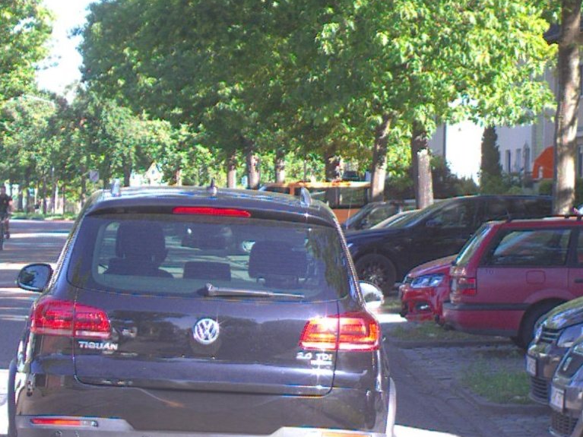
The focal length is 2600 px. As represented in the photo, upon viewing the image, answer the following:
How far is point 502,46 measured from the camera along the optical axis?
5412 cm

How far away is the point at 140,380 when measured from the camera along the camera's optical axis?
1137 centimetres

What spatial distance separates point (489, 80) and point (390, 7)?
9.54 feet

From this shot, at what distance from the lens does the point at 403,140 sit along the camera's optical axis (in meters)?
66.8

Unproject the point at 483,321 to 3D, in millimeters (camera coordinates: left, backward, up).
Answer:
(-1988, -26958, -1060)

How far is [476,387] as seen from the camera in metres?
22.9

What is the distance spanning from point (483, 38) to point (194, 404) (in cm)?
4243

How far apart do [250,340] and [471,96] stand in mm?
45401

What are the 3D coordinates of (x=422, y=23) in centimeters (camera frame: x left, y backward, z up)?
(-264, -5272, 391)

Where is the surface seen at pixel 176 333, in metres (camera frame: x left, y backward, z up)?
(0.50, -11.39, -0.50)

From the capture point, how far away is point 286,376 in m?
11.4

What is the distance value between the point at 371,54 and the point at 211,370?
43450 mm

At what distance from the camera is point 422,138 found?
214 ft

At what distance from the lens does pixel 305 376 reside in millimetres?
11519

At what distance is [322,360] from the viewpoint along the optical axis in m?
11.5

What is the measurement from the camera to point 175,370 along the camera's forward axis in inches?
447
